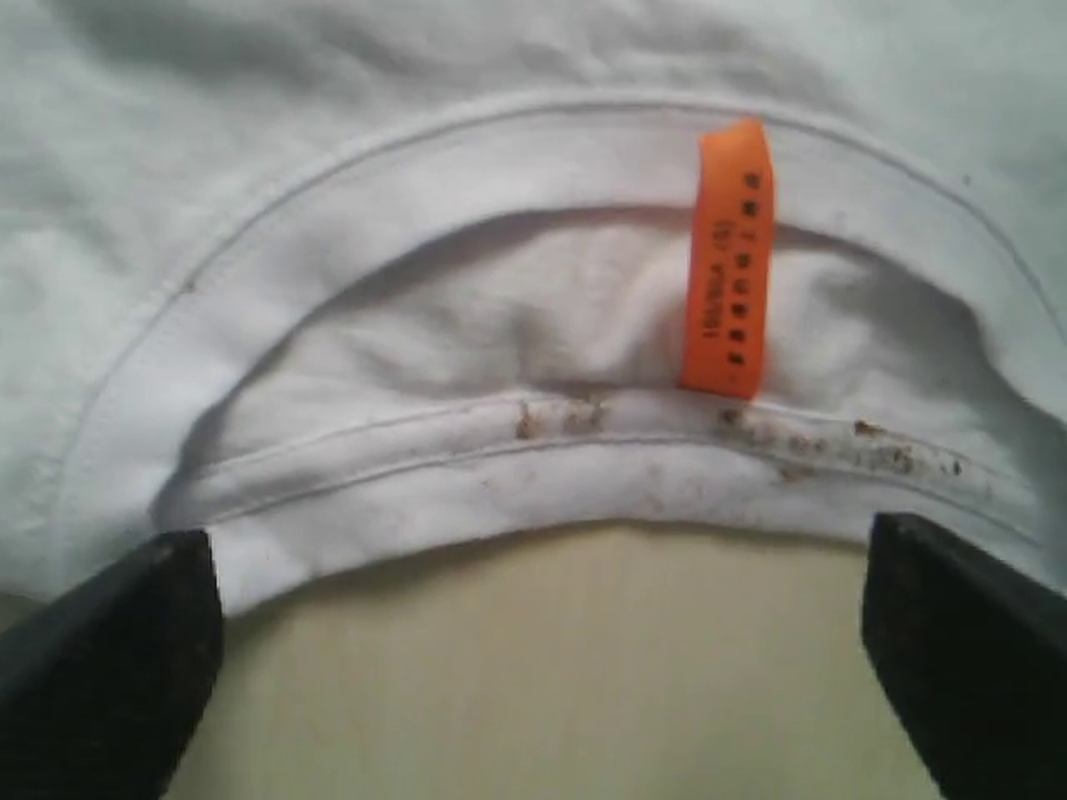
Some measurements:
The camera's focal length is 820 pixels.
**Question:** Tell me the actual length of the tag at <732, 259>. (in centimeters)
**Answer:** 4.7 cm

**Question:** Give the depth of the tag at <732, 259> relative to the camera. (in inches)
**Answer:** 5.1 in

